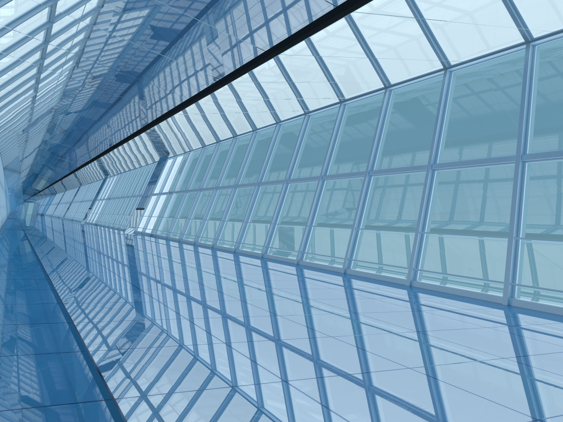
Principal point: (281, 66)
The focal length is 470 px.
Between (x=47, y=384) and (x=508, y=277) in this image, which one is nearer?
(x=47, y=384)

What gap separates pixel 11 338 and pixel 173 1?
14.7ft

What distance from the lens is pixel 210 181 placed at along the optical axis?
37936mm

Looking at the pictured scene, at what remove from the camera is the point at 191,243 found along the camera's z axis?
1891 centimetres

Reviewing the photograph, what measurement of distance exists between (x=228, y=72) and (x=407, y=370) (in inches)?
244

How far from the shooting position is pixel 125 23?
7.87 metres

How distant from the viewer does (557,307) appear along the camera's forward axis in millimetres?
6245

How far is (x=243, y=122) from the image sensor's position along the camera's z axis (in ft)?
52.3

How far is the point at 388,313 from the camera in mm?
5449

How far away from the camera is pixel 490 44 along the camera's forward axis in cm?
865

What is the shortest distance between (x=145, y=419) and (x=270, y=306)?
3442 millimetres

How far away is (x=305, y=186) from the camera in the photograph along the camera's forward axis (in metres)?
40.2

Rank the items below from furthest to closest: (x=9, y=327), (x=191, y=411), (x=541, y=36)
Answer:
(x=541, y=36) → (x=9, y=327) → (x=191, y=411)

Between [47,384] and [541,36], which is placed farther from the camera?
[541,36]

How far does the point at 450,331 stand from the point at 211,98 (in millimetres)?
7252

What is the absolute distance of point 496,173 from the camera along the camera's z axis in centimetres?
5431

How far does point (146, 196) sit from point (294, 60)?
19852 mm

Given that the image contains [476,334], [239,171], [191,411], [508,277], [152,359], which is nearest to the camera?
[191,411]

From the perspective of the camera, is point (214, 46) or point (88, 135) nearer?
point (214, 46)

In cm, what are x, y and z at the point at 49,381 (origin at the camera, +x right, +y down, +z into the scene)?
(-128, 175, 258)

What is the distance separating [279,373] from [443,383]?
1060 millimetres

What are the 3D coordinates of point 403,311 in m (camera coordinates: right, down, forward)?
(1.48, 2.98, 5.64)

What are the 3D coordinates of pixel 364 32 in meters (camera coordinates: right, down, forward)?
(1.24, -0.50, 6.97)
